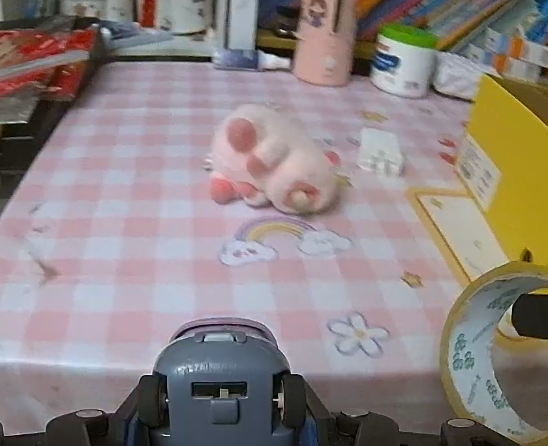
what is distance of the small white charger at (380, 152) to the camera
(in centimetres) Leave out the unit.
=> 49.3
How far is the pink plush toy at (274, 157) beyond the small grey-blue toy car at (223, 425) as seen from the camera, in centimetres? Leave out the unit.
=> 26.8
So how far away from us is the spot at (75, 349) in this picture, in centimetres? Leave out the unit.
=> 27.0
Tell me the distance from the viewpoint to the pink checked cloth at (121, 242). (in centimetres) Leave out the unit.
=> 35.9
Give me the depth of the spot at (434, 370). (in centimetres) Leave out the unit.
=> 29.4
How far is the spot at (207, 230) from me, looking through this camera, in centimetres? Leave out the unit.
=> 38.4
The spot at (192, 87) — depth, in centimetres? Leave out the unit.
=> 65.5
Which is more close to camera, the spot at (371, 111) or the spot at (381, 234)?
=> spot at (381, 234)
